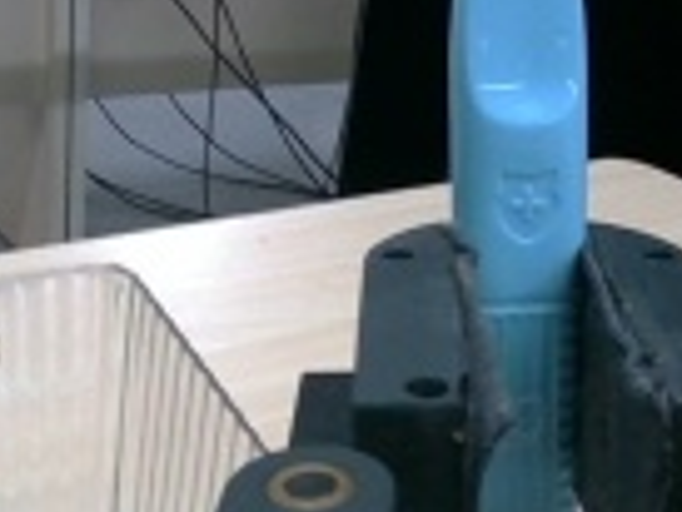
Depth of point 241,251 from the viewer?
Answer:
About 0.53 m.
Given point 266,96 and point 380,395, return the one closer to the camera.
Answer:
Point 380,395 is closest.
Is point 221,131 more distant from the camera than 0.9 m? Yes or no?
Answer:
Yes
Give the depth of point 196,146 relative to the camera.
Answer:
I'd say 1.97 m.
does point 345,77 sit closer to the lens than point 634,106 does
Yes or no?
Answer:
No
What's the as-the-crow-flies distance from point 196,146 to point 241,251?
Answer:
1.47 m or so.
